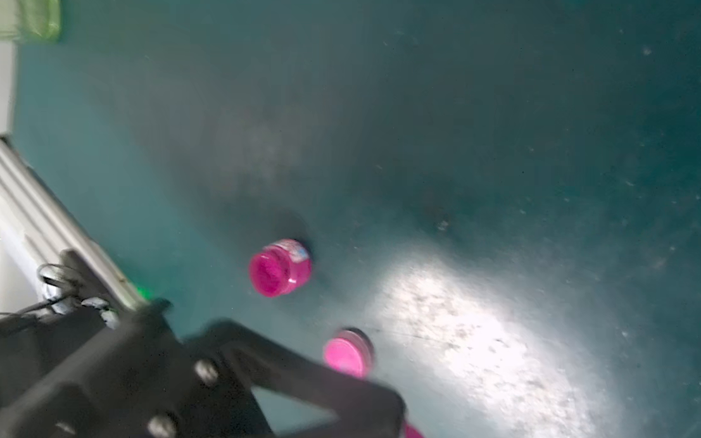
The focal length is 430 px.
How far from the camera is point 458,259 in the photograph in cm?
25.3

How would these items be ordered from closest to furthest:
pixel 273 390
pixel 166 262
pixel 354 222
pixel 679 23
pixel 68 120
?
pixel 273 390
pixel 679 23
pixel 354 222
pixel 166 262
pixel 68 120

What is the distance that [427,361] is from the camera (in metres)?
0.274

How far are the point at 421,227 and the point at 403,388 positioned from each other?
10.5cm

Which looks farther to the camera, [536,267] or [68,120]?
[68,120]

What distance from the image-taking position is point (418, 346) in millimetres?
276

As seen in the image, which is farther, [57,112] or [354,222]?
[57,112]

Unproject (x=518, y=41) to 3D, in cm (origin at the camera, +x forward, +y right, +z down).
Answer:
(22.1, 8.3, -8.2)

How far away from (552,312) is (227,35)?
27.7cm

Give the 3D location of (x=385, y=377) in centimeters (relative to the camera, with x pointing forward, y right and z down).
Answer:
(29.3, 2.4, 10.2)

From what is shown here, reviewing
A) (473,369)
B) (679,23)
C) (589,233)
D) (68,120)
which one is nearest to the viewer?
(679,23)

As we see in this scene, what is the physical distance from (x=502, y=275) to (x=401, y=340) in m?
0.079

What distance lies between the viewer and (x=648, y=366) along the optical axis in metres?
0.214

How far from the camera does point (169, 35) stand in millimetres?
346

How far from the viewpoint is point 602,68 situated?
20.6 centimetres

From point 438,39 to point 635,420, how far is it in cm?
21.0

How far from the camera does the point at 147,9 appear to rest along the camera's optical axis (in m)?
0.354

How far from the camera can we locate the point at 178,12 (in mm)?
338

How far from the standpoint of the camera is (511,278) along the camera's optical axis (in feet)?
0.788

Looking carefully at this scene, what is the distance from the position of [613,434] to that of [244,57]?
314 mm

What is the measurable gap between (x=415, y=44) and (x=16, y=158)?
0.548 metres

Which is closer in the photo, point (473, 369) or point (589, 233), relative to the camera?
point (589, 233)

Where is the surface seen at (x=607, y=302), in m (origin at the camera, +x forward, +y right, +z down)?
(0.219, 0.126, 0.039)
